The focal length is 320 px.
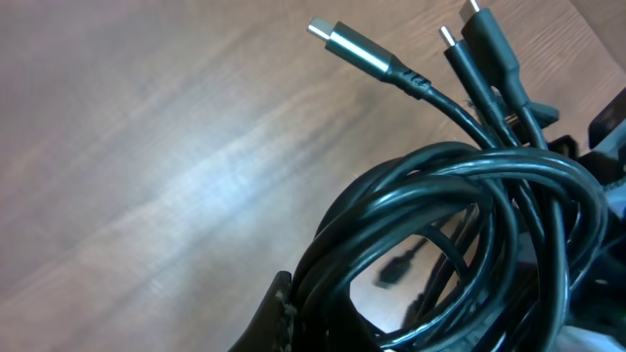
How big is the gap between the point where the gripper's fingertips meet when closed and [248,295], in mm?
326

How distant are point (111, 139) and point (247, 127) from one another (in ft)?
0.540

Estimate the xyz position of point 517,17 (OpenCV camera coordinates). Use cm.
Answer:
(39.0, -30.5, 60.2)

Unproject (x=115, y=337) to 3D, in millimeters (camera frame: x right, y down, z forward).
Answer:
(-219, 178, 347)

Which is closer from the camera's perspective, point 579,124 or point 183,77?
point 183,77

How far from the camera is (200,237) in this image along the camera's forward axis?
0.388 metres

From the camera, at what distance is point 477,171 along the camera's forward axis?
0.284ft

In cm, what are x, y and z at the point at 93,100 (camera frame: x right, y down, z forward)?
(-26.9, -9.3, 38.4)

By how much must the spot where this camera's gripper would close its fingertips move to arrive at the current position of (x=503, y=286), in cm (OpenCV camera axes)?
(6.6, 0.4, 1.3)

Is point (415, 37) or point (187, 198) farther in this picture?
point (415, 37)

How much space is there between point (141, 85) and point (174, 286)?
253 mm

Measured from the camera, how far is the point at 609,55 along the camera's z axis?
2.131 ft

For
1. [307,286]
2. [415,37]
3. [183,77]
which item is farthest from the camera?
[415,37]

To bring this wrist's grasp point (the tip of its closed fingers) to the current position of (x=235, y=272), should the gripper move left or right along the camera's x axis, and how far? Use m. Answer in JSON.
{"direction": "left", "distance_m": 0.096}

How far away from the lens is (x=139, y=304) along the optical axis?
359 mm

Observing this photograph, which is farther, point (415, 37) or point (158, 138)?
point (415, 37)

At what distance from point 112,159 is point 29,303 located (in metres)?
0.171

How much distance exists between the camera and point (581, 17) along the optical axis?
2.128 feet

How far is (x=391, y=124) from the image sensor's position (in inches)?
19.15

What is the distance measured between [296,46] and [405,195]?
1.445 ft

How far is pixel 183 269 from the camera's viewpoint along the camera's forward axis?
0.377m

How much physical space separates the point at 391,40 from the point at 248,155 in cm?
30.2

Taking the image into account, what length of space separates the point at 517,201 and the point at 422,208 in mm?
46

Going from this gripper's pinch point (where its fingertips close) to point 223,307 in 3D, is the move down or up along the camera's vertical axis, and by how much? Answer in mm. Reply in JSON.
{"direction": "down", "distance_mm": 124}

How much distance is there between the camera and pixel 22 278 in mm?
335

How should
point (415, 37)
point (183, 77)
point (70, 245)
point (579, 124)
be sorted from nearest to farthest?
point (70, 245) < point (183, 77) < point (415, 37) < point (579, 124)

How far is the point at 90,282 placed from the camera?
0.350 meters
